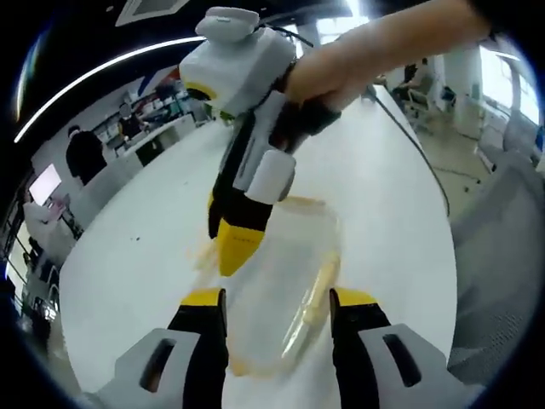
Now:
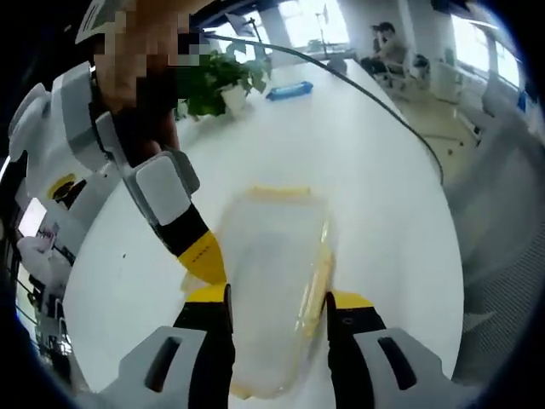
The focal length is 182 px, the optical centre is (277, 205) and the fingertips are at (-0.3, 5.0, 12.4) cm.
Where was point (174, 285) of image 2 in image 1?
[182, 271]
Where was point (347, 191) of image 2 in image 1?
[359, 209]
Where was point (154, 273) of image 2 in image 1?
[165, 259]
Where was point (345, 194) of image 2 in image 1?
[356, 212]
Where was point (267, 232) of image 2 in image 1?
[280, 235]
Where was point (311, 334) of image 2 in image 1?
[310, 320]
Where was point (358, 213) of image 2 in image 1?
[366, 230]
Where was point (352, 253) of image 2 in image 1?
[357, 264]
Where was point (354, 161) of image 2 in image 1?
[370, 184]
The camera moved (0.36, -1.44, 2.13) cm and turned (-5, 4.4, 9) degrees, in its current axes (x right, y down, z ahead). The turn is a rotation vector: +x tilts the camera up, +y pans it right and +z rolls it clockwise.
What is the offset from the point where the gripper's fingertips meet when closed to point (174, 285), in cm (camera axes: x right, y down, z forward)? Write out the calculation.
Same point in image 1: (182, 271)
Lens distortion: too large to triangulate
Depth by eye ≈ 21.7 cm
Right of the camera ≈ -15.3 cm
Down from the camera ≈ 11.7 cm
From the fingertips = (right, down, depth) - fingertips = (-15.3, 11.7, 21.7) - (-0.3, 5.0, 12.4) = (-15.0, 6.7, 9.3) cm
Would the fingertips close on that exact spot? no
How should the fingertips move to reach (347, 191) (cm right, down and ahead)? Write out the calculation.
Same point in image 1: (359, 209)
Lens distortion: small
Without the rotation = (359, 209) rotated by (5, -4.4, -9) degrees = (342, 182)
Parallax in y = 182 - 191 = -9 px, too small to triangulate
Depth by eye ≈ 23.9 cm
Right of the camera ≈ 9.8 cm
Down from the camera ≈ -2.0 cm
From the fingertips = (right, down, depth) - fingertips = (9.8, -2.0, 23.9) - (-0.3, 5.0, 12.4) = (10.1, -7.0, 11.5) cm
Would the fingertips close on that exact spot? no
